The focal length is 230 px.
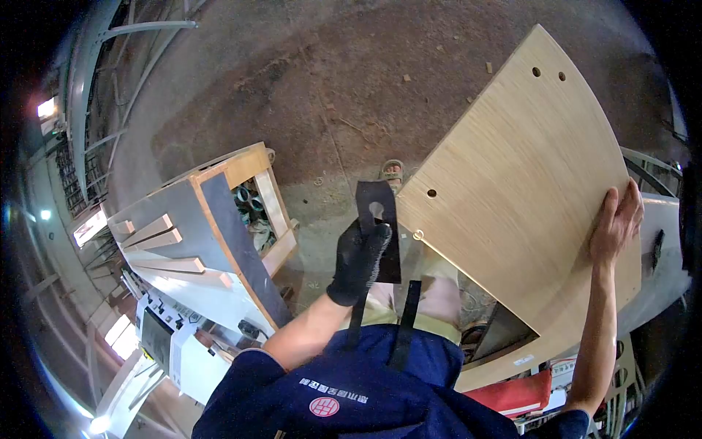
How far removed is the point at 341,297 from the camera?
315 millimetres

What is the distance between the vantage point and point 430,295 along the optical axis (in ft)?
1.854

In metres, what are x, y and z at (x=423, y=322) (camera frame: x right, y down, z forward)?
(0.167, 0.246, 0.484)

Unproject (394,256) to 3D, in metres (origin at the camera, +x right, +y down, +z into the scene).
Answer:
(0.058, 0.052, 0.317)

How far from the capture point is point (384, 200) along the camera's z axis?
274mm

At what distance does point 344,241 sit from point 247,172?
79.4 cm

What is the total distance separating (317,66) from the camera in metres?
0.906

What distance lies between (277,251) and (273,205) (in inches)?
9.12

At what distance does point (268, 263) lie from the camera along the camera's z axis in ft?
3.343

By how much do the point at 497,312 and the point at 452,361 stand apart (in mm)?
170

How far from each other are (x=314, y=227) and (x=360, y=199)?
1134 millimetres

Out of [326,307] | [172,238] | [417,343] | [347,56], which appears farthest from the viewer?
[347,56]

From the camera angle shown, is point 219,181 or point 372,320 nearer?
point 219,181

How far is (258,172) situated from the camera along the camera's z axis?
3.212 ft

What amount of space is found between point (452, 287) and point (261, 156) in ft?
3.105

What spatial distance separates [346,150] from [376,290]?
765 mm

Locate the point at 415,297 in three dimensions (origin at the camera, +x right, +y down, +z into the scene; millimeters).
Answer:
(155, 193, 523)

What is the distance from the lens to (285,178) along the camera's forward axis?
4.156ft

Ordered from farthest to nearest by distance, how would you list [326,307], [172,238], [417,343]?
[172,238] → [417,343] → [326,307]

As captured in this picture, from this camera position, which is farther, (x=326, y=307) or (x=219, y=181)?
(x=219, y=181)

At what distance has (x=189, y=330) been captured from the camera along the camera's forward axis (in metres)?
1.360

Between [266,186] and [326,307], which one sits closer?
[326,307]

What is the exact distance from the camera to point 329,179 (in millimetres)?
1215
